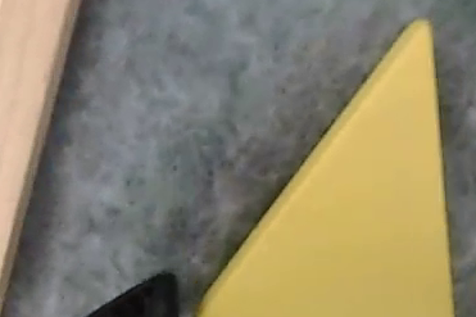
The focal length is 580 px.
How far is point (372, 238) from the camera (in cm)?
10.8
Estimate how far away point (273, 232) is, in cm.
10.9
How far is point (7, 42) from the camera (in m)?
0.095
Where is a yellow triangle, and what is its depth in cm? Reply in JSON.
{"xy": [331, 300], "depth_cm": 11.3}
